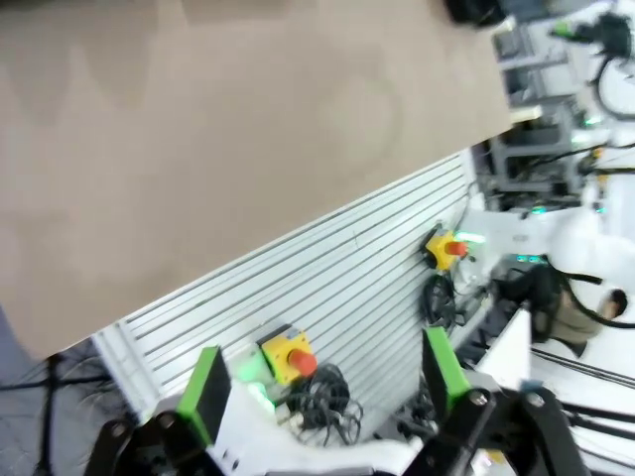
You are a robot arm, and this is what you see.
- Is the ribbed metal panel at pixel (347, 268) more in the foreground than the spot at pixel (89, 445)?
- yes
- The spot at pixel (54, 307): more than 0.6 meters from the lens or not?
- no
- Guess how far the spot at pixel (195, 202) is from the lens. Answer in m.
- about 0.409 meters
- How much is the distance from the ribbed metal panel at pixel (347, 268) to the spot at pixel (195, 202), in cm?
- about 41.0 centimeters
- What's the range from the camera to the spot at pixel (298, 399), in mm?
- about 660 millimeters
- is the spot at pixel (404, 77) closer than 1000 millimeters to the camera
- yes
